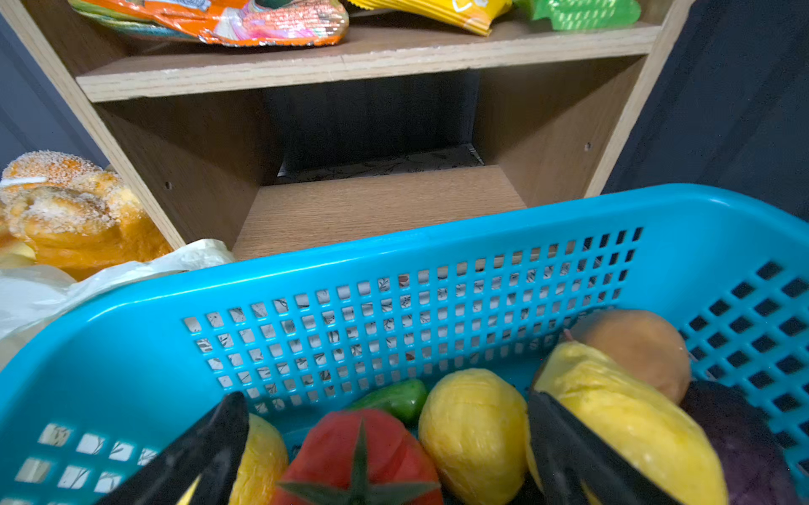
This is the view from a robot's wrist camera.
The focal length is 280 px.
the yellow toy fruit at (473, 419) gripper-relative location	39 mm right / 36 mm down / 19 mm forward
